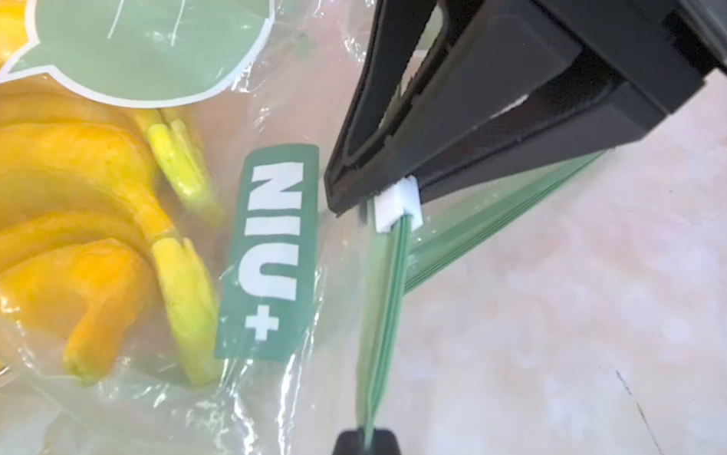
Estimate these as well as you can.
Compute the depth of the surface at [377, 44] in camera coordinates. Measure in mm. 124 mm
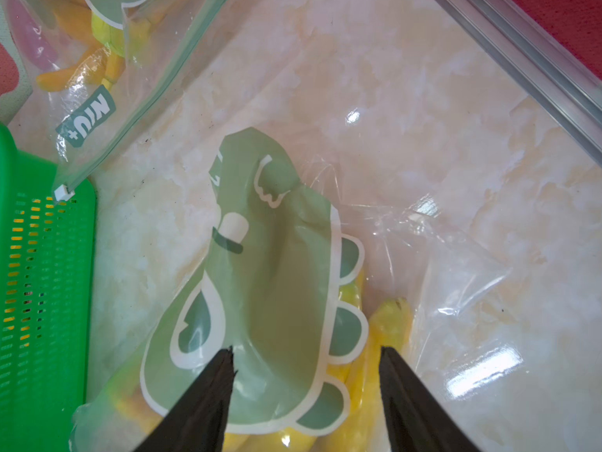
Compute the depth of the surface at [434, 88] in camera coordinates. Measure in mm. 208 mm
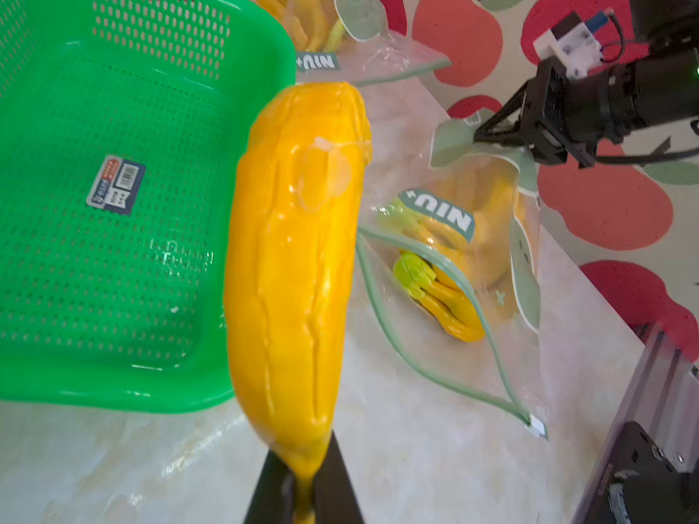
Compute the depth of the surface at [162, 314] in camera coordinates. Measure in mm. 283 mm
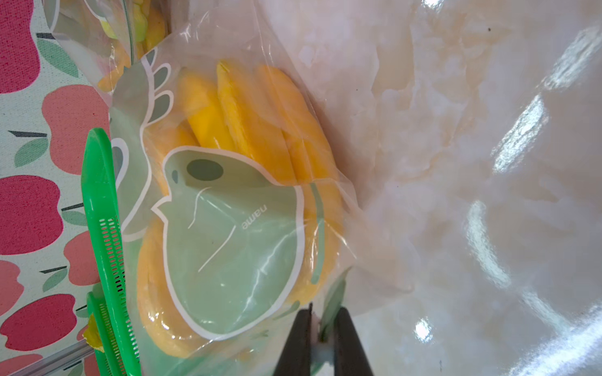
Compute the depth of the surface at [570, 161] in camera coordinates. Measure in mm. 117 mm
